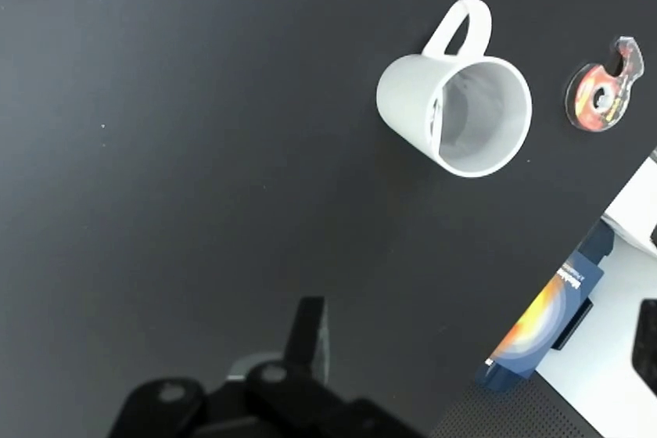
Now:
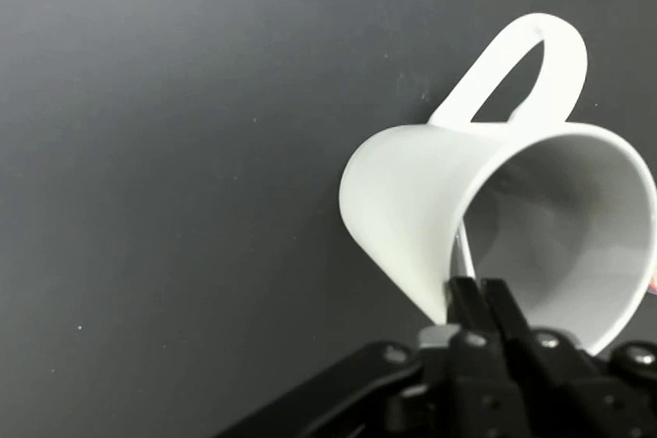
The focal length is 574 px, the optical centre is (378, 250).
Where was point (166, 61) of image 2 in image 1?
[286, 40]
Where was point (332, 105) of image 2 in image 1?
[374, 47]
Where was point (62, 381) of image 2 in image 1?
[258, 216]
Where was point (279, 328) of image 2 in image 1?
[361, 177]
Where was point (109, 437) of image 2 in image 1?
[283, 244]
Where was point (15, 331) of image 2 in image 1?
[233, 192]
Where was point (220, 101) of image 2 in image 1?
[316, 56]
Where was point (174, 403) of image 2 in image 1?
[312, 224]
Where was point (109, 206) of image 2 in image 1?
[269, 121]
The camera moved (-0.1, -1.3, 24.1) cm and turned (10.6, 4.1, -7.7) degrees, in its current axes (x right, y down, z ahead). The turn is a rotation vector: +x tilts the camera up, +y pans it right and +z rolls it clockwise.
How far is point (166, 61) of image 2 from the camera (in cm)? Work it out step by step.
In image 1: (286, 40)
Lens distortion: small
Without the rotation = (286, 40) rotated by (-10.6, -4.1, 7.7) degrees = (270, 139)
Parallax in x = 270 - 166 = 104 px
Pixels from centre = 270 - 378 = -108 px
Depth = (focal length · move right - pixels from centre · move ahead) / parallax = (574 · (-0.1) - (-108) · 24.1) / 104 = (-57.4 - (-2602.8)) / 104 = 2545.4 / 104 = 24.5 cm
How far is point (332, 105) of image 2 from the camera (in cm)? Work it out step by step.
In image 1: (374, 47)
Lens distortion: small
Without the rotation = (374, 47) rotated by (-10.6, -4.1, 7.7) degrees = (353, 158)
Parallax in y = 158 - 105 = 53 px
Pixels from centre = 158 - 250 = -92 px
Depth = (focal length · move down - pixels from centre · move ahead) / parallax = (574 · (-1.3) - (-92) · 24.1) / 53 = (-746.2 - (-2217.2)) / 53 = 1471 / 53 = 27.8 cm
